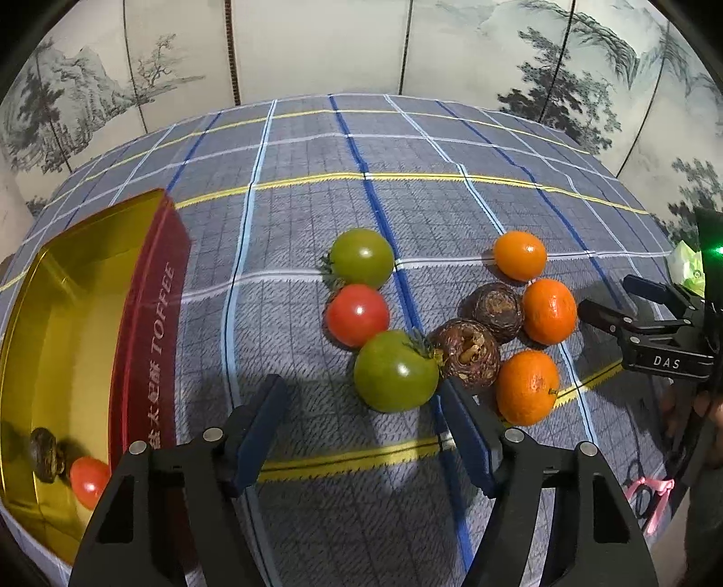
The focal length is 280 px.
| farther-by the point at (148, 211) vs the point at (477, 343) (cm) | 3.0 |
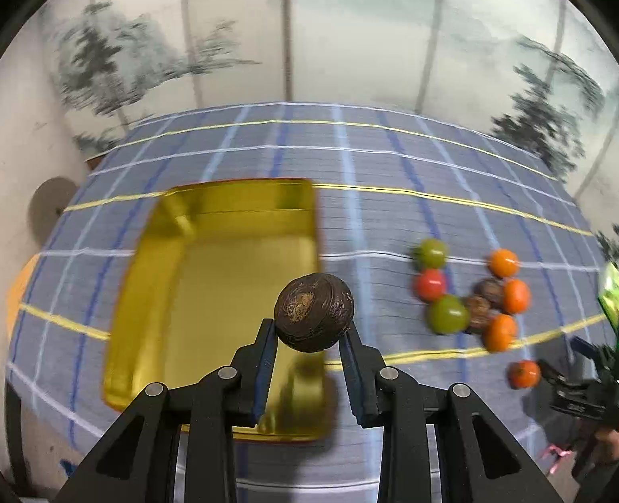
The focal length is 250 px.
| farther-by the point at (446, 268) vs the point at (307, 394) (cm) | 7.3 |
